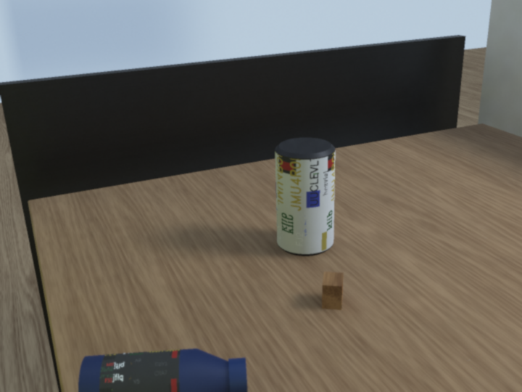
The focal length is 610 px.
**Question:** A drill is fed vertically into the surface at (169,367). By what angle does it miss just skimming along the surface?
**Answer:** 66 deg

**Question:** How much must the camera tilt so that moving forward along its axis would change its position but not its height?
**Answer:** 23 deg

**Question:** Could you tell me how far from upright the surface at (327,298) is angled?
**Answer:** 0 deg

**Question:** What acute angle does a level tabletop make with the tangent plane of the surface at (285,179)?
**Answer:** 90 deg

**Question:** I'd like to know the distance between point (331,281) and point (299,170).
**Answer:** 5 inches

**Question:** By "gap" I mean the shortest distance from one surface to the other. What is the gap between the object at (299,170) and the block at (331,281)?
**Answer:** 3 inches

